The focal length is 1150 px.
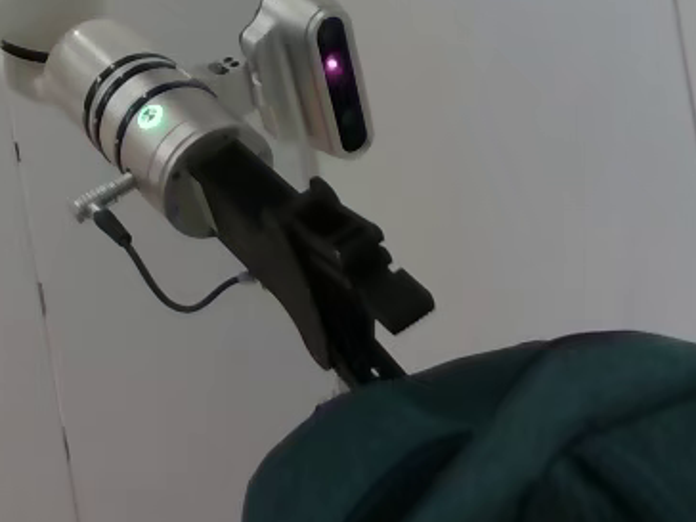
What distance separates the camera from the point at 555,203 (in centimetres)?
89.2

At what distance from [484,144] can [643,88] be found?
0.792ft

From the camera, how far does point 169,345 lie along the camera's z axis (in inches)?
60.00

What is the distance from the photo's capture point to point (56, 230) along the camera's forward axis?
1.489m

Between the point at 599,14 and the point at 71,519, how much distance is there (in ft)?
3.404

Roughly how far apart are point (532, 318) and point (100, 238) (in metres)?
0.705

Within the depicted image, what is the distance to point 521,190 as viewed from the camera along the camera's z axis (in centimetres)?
93.9

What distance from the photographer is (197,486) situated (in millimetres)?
1538

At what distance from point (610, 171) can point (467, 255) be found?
279 millimetres

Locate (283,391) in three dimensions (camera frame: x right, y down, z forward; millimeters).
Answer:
(-86, 173, 1552)

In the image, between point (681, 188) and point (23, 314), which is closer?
point (681, 188)

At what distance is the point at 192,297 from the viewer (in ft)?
4.983

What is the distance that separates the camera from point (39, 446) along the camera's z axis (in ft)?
4.932

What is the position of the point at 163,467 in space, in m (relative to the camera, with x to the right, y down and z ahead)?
(-0.242, 0.270, 1.530)

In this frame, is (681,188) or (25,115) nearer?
(681,188)

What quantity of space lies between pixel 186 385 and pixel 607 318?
78.5 cm

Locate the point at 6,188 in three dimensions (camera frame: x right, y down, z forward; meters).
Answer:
(-0.437, -0.093, 1.473)

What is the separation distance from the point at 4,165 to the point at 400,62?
0.614m

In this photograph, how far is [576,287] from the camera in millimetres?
905

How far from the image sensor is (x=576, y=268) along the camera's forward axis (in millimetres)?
896

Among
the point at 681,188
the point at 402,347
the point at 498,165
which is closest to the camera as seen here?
the point at 681,188

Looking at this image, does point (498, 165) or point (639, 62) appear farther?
point (498, 165)

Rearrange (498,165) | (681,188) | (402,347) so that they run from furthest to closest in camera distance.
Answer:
(402,347)
(498,165)
(681,188)
